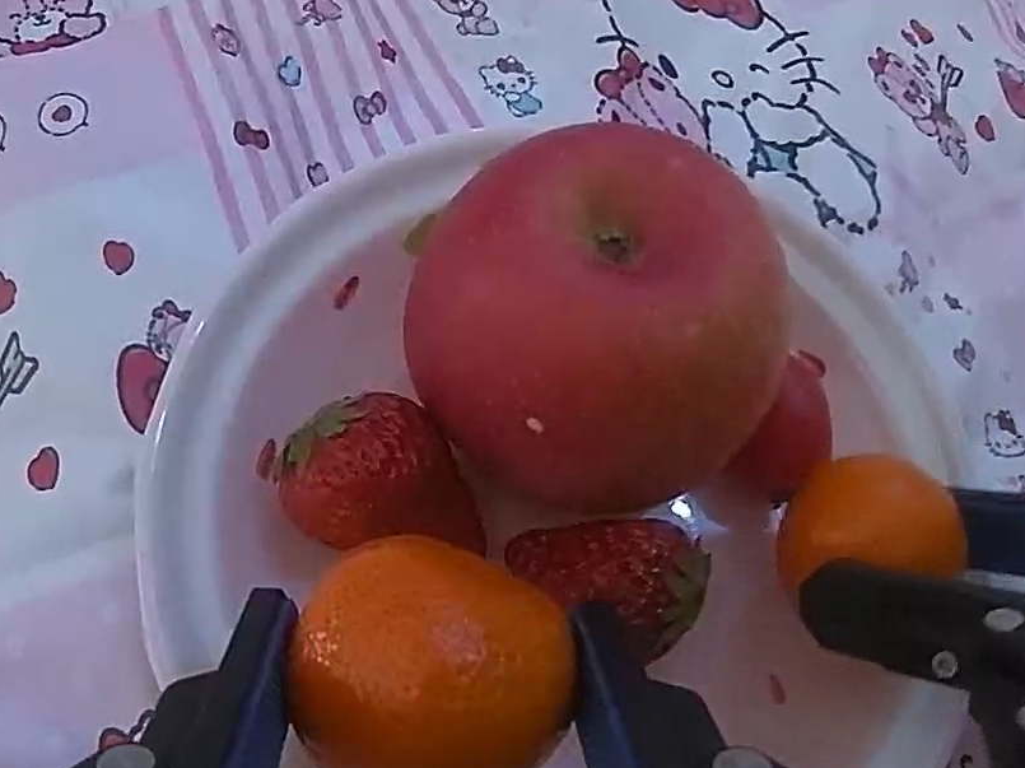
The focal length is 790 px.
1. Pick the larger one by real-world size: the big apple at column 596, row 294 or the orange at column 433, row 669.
big apple
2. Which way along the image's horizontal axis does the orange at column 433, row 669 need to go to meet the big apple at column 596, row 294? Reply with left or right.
right
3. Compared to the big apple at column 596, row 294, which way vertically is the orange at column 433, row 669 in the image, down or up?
down
